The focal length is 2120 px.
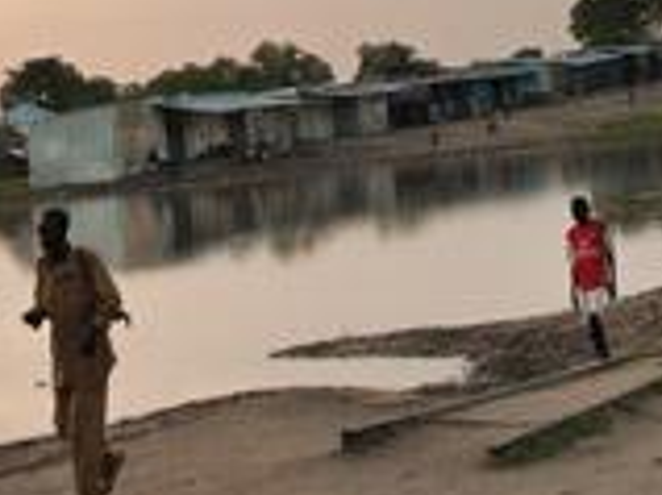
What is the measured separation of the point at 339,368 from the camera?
24357mm

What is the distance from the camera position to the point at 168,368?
26.8 meters

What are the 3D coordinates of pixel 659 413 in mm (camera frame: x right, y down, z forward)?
(2053, 1038, 13155)

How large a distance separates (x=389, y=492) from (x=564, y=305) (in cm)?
1733

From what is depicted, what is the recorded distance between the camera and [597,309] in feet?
58.6

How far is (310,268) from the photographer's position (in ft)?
131

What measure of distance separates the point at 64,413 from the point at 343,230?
121 ft

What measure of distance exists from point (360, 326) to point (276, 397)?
10068 mm

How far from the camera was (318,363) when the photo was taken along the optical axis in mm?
25066

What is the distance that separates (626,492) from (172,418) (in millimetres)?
8590

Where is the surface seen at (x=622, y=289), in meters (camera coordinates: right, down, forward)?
(4.01, 0.57, 28.96)

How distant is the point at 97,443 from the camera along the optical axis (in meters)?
13.1

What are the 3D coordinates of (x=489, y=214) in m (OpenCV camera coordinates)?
(3.72, -0.78, 49.43)

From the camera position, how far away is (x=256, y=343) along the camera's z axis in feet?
94.1

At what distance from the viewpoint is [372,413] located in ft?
53.4

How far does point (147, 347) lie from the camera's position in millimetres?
29523
